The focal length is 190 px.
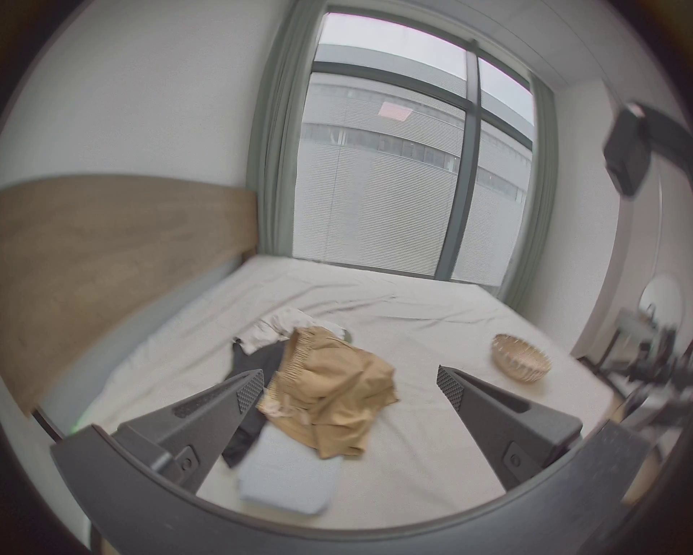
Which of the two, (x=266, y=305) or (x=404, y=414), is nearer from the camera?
(x=404, y=414)

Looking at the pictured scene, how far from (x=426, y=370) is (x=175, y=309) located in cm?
95.1

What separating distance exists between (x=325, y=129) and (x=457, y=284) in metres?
1.676

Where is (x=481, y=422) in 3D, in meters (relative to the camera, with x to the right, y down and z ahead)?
(0.052, 0.056, 0.050)

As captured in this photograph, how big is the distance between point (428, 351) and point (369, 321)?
25.9 centimetres

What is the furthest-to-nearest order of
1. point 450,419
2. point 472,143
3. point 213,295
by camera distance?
point 472,143 > point 213,295 > point 450,419

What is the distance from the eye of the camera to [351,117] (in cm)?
119.0

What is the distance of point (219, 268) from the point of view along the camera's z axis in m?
0.932

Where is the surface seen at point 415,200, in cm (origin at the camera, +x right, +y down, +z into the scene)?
(58.1, -64.1, 143.5)

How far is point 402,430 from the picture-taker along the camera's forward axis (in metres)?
0.344

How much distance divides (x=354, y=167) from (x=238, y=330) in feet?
4.445

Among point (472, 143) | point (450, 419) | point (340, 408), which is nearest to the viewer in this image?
point (340, 408)

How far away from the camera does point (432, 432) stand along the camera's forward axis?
337 millimetres

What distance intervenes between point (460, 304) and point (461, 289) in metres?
0.379

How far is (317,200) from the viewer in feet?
4.539

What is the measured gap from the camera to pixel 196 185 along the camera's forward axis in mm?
585

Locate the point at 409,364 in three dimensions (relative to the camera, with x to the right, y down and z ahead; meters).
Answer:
(0.206, 0.279, 0.555)

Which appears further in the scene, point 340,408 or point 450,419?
point 450,419

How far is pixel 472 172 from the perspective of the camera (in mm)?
1242

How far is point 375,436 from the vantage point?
1.072ft

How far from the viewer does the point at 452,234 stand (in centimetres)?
147.1

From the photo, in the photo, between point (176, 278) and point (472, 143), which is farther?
point (472, 143)

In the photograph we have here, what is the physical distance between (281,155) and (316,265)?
80.0 cm
